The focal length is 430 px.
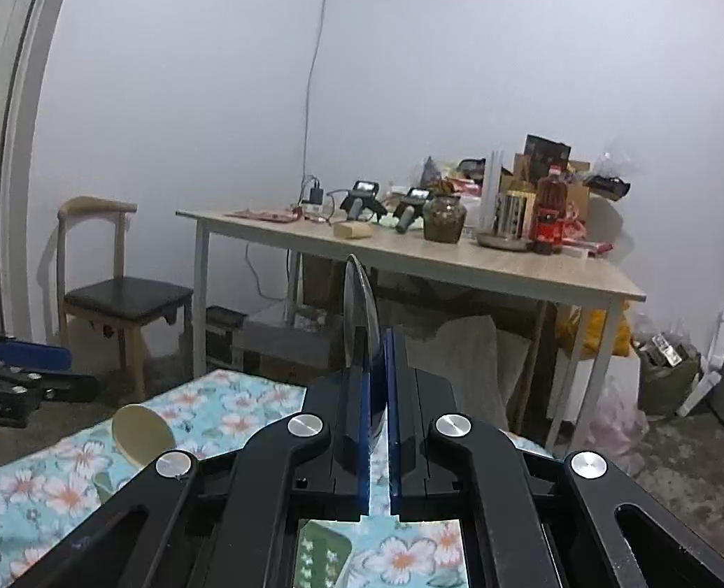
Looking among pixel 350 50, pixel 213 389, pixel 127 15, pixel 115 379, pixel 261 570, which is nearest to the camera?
pixel 261 570

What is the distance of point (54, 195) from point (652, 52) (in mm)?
2709

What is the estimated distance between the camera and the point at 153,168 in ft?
5.069

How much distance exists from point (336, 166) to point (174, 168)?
3.306 feet

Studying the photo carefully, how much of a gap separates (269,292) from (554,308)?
153.3 cm

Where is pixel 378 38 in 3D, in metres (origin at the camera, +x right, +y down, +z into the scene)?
(0.079, -1.455, 2.149)

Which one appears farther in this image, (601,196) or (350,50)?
(350,50)

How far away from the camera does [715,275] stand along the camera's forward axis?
161.7 cm

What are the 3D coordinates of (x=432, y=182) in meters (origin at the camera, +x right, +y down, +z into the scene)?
(0.298, -0.466, 1.755)

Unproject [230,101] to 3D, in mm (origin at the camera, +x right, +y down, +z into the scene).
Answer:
(-641, -899, 1835)

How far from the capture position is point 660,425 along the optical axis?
59.91 inches

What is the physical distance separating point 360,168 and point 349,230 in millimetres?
1436

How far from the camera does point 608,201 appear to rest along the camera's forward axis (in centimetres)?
180.9

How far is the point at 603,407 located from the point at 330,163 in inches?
74.66

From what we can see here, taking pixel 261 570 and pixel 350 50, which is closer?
pixel 261 570

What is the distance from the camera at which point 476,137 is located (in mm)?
2024

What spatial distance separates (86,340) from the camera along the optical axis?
1.410 metres

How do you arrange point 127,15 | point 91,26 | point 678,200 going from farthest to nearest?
1. point 678,200
2. point 127,15
3. point 91,26

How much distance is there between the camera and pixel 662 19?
147.5 centimetres

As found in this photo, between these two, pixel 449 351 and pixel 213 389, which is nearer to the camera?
pixel 213 389

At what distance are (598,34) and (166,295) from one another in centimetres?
229.9

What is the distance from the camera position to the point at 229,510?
2.35 inches

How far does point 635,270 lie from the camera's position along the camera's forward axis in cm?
180.5
